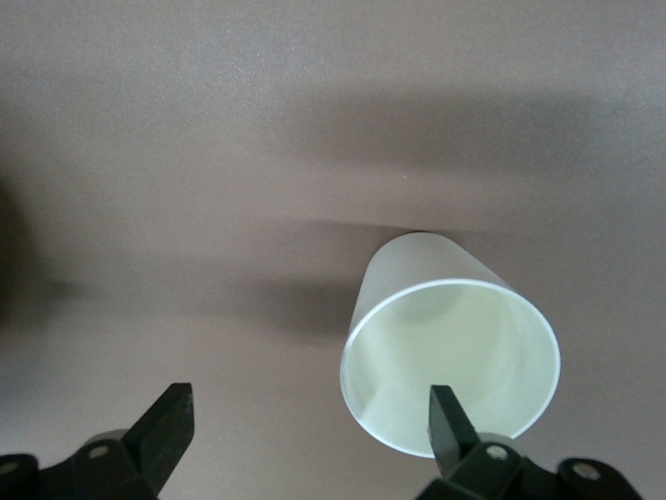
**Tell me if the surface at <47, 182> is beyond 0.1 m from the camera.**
Yep.

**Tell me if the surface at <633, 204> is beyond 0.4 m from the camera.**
Nope.

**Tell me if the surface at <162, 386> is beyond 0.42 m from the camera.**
Nope.

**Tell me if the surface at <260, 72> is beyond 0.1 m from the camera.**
Yep.

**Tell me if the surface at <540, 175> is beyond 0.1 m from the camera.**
Yep.

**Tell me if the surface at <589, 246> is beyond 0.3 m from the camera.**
Nope.

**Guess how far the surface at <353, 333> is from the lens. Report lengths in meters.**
About 0.136 m.

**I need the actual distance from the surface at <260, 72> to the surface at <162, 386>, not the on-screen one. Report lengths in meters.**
About 0.196 m.

